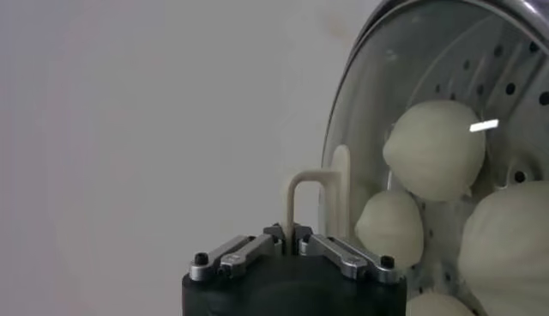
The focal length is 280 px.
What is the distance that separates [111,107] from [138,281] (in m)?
0.315

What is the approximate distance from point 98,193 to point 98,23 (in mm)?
310

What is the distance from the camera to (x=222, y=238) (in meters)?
0.514

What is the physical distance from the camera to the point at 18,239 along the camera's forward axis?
19.61 inches

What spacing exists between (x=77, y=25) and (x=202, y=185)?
1.224 feet

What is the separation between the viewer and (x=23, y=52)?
0.510m

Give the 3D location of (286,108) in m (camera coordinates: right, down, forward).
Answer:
(0.021, -0.094, 0.526)

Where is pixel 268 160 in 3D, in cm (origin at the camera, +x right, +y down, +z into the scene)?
(-1.5, 0.2, 53.0)

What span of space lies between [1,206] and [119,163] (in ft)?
0.732

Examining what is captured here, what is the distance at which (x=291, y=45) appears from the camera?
1.715 feet

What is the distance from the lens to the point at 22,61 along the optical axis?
1.677 feet

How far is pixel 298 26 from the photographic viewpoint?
0.526 m

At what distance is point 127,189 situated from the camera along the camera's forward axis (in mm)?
505

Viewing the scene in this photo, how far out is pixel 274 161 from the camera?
530 millimetres

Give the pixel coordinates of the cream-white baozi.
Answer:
(434, 149)
